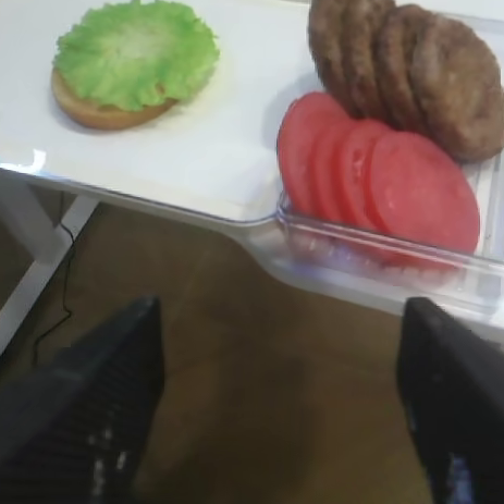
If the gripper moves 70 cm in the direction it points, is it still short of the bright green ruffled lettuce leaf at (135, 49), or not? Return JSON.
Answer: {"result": false}
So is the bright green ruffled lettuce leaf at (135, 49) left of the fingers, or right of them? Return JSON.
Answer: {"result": "left"}
